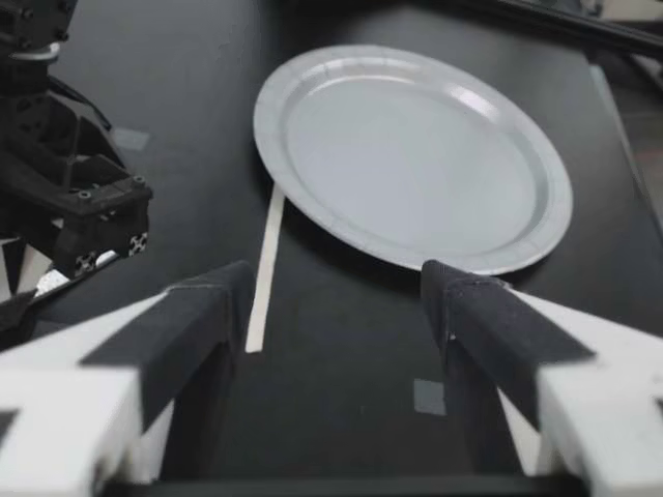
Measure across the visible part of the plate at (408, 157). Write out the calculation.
Physical size ≈ 25.7 cm
Edges: (259, 95), (566, 227)
Size in the image = √((566 - 259)² + (227 - 95)²) = 334 px
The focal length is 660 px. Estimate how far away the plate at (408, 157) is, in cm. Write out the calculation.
Distance from the camera = focal length × physical size / size in the image = 660 × 25.7 / 334 = 50.8 cm
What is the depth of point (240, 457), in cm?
33.9
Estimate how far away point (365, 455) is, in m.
0.357
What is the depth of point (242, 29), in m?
0.591
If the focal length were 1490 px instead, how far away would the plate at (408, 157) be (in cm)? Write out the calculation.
Distance from the camera = focal length × physical size / size in the image = 1490 × 25.7 / 334 = 114.6 cm
